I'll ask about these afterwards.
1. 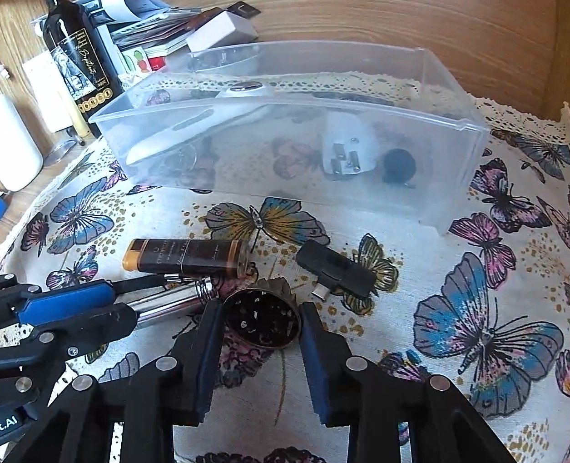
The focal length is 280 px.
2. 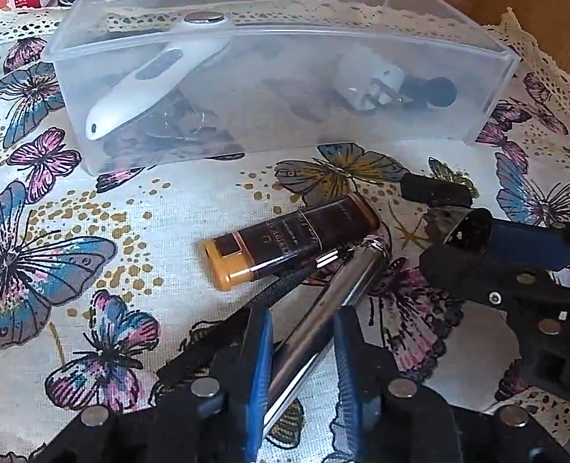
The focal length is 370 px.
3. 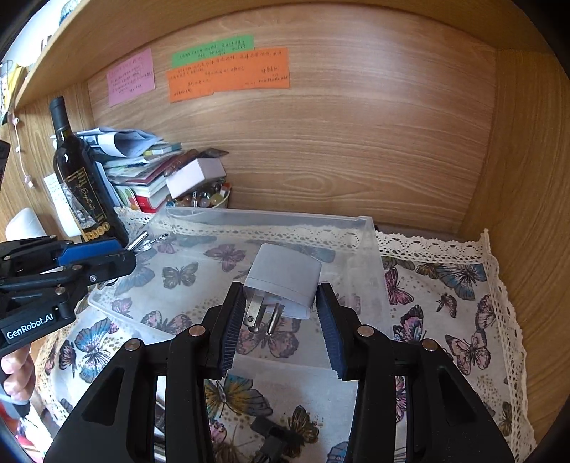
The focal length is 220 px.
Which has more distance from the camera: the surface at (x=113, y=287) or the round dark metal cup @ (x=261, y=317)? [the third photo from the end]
the surface at (x=113, y=287)
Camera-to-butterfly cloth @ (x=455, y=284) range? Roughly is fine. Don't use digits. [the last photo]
twenty-two centimetres
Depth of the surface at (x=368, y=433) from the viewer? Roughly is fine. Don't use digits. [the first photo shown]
five centimetres
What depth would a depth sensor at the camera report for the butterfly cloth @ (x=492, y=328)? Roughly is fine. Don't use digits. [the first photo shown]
eleven centimetres
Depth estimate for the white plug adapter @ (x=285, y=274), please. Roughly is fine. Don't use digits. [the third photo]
eleven centimetres
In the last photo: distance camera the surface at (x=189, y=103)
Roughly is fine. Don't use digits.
twenty-nine centimetres
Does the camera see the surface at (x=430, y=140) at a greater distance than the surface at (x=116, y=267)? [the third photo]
yes
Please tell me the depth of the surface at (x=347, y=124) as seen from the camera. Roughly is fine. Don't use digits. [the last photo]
twenty-seven centimetres
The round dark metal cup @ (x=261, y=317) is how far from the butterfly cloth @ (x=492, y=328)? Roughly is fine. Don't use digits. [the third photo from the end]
twelve centimetres
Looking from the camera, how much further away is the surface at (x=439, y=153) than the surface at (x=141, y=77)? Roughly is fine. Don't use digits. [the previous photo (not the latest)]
eight centimetres
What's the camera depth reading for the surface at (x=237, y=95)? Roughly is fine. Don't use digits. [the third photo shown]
twenty-seven centimetres
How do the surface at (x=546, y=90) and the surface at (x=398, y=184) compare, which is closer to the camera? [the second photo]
the surface at (x=398, y=184)
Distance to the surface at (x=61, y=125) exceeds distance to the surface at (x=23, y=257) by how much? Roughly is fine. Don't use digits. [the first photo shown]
eighteen centimetres
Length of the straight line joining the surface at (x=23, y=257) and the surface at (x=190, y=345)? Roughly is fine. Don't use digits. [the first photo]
twenty-two centimetres
